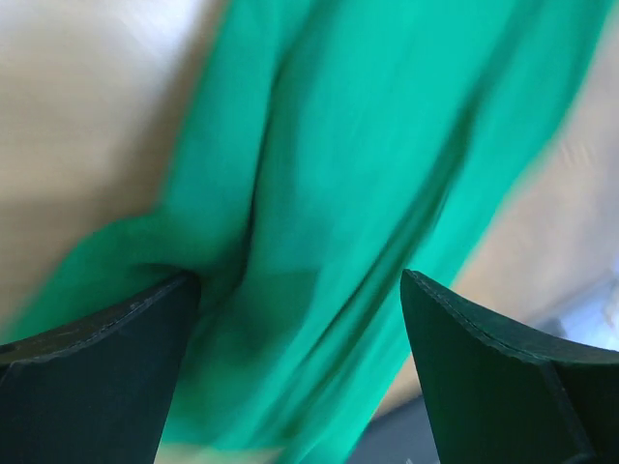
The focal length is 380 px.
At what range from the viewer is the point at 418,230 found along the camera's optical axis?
0.223 metres

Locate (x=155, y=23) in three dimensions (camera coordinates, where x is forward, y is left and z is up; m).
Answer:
(0.113, 0.048, 0.065)

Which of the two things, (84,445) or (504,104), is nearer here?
(84,445)

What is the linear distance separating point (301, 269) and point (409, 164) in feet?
0.265

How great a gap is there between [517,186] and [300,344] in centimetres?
22.0

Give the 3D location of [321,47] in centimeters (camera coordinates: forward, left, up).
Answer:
(13.9, -0.3, 7.0)

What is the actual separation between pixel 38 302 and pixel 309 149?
109mm

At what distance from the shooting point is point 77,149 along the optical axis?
4.44 inches

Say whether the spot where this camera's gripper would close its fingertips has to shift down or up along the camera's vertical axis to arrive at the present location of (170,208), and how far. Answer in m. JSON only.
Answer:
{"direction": "up", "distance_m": 0.026}

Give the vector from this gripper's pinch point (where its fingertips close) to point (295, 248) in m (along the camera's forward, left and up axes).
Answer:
(0.019, 0.002, 0.011)

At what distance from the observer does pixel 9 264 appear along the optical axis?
113 mm

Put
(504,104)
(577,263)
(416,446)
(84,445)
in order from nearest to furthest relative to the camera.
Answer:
1. (84,445)
2. (504,104)
3. (416,446)
4. (577,263)

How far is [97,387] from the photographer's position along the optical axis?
8.3 cm

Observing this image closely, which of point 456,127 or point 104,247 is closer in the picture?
point 104,247

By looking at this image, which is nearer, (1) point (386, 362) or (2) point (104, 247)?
(2) point (104, 247)

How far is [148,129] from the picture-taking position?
0.123m

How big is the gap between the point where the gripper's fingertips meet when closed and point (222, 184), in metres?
0.046

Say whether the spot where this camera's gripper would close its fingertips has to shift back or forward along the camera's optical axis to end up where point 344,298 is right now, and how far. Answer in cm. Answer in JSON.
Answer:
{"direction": "forward", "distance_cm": 5.5}

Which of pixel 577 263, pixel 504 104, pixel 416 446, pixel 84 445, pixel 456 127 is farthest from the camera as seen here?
pixel 577 263

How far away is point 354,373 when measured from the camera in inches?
9.29

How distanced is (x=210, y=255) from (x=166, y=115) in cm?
5.3

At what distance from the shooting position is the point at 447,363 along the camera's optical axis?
0.102 metres

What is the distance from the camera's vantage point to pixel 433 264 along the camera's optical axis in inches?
9.95

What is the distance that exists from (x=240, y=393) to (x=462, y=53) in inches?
8.00

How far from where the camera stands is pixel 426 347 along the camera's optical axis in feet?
0.396

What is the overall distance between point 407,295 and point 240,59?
0.339 ft

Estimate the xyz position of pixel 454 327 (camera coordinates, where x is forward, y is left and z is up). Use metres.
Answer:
(0.097, -0.036, -0.023)
